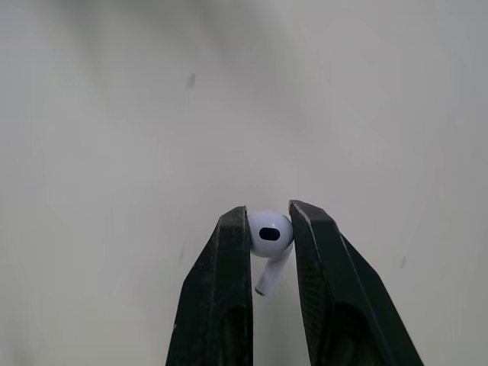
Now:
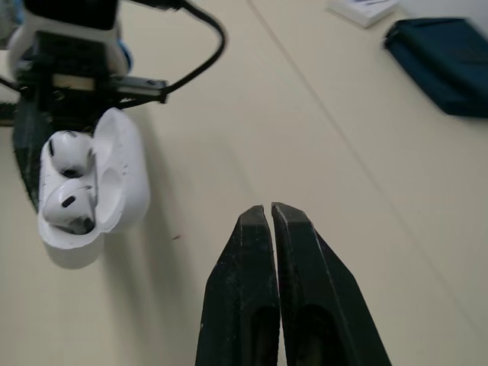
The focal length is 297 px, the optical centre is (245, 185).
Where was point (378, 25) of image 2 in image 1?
out of view
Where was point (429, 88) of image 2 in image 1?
out of view
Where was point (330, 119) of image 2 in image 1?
out of view
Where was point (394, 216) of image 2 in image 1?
[448, 77]
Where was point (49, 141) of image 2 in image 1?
moved
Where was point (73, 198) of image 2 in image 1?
moved
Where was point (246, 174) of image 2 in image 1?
[272, 20]
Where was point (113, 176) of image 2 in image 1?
moved
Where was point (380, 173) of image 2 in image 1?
[436, 23]
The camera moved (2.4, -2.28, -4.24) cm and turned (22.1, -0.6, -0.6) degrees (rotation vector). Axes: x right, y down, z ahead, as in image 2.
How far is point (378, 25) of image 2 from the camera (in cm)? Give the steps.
Match in image 1: out of view, so can't triangulate
Depth ≈ 60.4 cm
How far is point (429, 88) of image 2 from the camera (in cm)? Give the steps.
Match in image 1: out of view, so can't triangulate
Depth ≈ 47.5 cm
